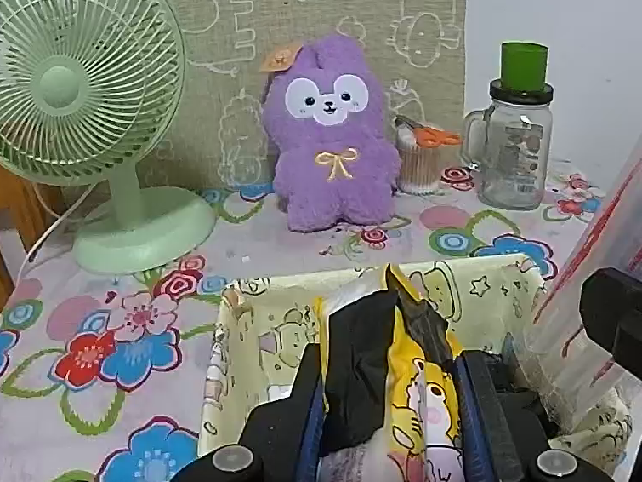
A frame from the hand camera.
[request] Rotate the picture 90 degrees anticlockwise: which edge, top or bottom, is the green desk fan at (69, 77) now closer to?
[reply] bottom
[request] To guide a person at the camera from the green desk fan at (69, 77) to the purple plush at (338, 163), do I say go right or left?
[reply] right
